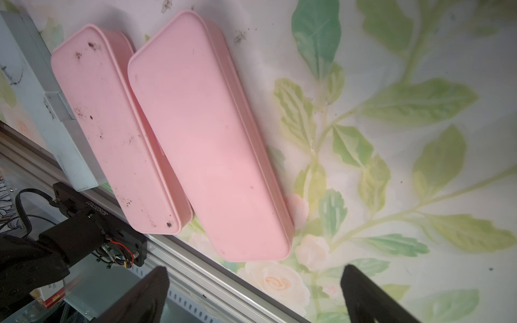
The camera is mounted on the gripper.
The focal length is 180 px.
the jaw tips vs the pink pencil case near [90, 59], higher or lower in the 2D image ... lower
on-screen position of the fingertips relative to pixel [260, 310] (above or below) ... above
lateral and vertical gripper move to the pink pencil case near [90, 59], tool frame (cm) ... 14.7 left / 9.7 up
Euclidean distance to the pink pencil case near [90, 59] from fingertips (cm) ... 21.3
